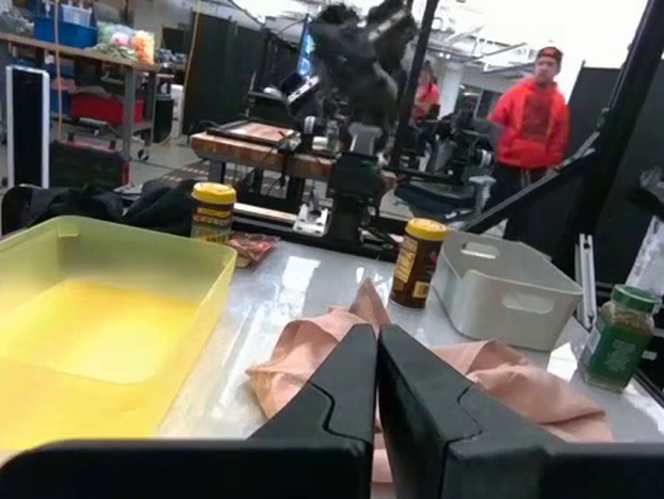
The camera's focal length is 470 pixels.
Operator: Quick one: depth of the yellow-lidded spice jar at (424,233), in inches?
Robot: Approx. 23.1 inches
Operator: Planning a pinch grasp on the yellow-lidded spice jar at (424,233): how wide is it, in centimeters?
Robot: Approx. 4.8 centimeters
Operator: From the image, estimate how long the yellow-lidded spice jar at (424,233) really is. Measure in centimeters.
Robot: Approx. 11.2 centimeters
